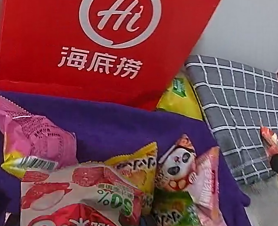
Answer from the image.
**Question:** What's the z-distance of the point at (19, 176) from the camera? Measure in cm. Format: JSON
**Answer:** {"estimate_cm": 17.4}

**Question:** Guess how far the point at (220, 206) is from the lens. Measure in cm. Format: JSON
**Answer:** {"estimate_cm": 32.0}

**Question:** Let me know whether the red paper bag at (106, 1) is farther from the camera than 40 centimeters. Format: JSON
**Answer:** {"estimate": false}

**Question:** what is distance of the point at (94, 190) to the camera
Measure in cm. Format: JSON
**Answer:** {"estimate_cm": 11.0}

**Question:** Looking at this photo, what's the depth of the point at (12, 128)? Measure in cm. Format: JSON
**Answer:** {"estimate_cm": 20.3}

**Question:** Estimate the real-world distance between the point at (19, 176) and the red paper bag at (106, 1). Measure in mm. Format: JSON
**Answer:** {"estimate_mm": 177}

